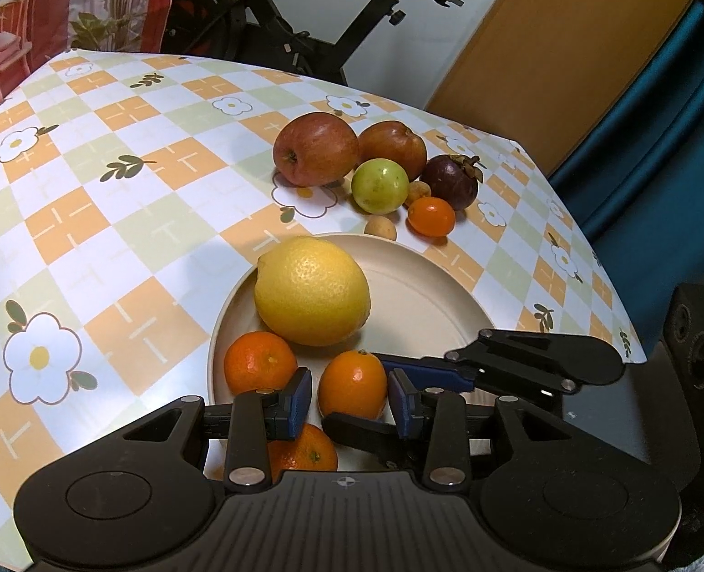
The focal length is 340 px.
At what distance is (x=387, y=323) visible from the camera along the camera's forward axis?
221mm

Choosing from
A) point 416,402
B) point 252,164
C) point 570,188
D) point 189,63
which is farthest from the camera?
point 570,188

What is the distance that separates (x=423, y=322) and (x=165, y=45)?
4.138 ft

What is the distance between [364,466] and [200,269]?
149 millimetres

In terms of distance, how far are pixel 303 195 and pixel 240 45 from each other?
39.57 inches

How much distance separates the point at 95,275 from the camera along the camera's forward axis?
16.3cm

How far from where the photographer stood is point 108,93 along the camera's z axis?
251 millimetres

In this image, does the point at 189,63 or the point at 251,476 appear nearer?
the point at 251,476

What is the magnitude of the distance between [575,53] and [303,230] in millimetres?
642

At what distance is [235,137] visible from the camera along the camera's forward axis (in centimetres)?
27.7

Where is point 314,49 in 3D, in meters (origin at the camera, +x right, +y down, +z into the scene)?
(-0.109, -0.707, 0.838)

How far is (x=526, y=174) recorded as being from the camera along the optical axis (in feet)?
1.715

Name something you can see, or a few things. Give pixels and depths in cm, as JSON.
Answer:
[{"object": "plate", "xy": [445, 279], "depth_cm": 23.7}, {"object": "lemon", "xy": [313, 291], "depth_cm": 15.8}, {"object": "dark purple fruit", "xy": [452, 181], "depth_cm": 29.3}, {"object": "green fruit", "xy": [380, 186], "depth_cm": 25.6}, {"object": "table", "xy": [126, 193], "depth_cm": 20.1}]

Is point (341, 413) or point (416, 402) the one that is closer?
point (416, 402)

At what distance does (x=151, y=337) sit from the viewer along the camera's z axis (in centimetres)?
16.1

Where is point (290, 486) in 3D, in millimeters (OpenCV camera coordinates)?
(-12, 39, 57)

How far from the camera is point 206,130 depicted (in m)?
0.269

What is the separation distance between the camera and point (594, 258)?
1.524ft
